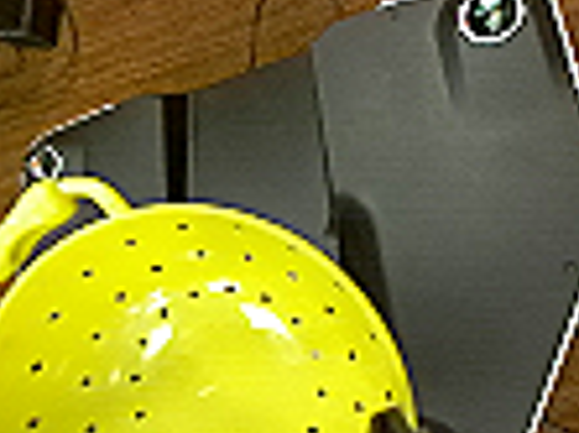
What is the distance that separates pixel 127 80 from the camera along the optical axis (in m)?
0.92

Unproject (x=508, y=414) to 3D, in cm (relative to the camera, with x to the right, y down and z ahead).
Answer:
(16.6, 15.1, 34.1)

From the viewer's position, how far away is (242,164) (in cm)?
53.9

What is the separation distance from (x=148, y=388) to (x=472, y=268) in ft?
0.95

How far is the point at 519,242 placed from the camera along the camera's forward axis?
361mm

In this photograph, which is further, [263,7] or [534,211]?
[263,7]

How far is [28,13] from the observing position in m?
0.97

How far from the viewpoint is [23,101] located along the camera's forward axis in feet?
3.38

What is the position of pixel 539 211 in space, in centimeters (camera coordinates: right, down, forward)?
(19.9, -0.4, 35.8)

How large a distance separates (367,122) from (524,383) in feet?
0.85

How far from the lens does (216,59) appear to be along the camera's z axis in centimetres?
83.8

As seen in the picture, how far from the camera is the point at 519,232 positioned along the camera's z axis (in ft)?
1.19

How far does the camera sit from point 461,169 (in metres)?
0.39

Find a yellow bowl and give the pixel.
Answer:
(174,352)

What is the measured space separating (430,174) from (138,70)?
2.256ft

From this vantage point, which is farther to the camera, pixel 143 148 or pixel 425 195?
pixel 143 148

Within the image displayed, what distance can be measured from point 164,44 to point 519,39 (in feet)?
2.24

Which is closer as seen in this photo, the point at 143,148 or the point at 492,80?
the point at 492,80
